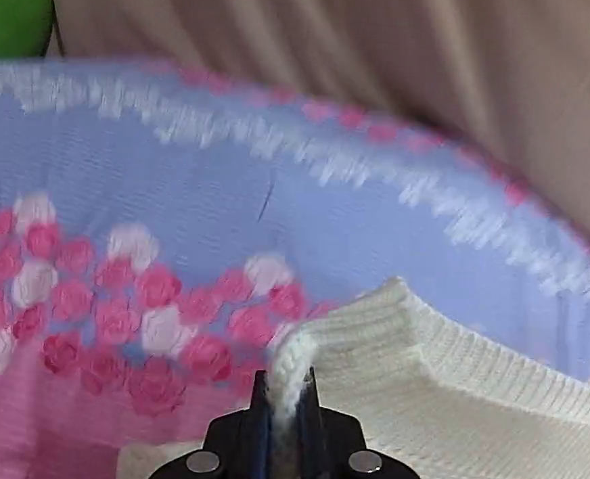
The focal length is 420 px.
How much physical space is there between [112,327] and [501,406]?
0.776 feet

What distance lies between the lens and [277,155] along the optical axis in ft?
1.259

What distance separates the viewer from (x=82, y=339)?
240mm

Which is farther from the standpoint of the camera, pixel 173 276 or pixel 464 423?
pixel 173 276

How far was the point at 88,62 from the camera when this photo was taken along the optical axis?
1.309 feet

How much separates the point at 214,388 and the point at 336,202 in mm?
192

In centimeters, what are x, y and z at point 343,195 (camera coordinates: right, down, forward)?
(4.3, -4.0, 37.3)

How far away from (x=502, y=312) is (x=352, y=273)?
0.162 metres

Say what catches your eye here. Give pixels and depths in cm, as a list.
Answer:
- white knit sweater [455, 442]: 15.6 cm

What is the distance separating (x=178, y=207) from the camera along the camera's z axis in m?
0.319

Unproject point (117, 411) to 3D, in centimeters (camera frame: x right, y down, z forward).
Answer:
(-10.9, 10.3, 22.3)

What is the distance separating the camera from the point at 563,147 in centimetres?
35.5

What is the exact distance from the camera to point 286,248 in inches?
12.94

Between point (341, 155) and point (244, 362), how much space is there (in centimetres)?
22.9

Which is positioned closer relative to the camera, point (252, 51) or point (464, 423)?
point (464, 423)

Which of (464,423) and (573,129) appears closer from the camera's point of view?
(464,423)

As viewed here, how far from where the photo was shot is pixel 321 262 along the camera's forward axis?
331 mm

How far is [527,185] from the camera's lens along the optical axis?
421 mm
